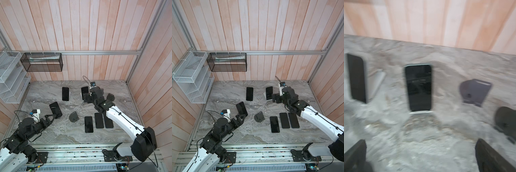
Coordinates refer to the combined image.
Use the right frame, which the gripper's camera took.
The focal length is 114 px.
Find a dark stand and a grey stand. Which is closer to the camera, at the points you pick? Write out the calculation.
Dark stand: at (515, 123), depth ≈ 27.6 cm
Grey stand: at (475, 92), depth ≈ 33.0 cm
Depths: 27.6 < 33.0
Closer to the camera: dark stand
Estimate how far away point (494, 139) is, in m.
0.31
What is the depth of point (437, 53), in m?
0.49
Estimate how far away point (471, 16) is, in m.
0.40
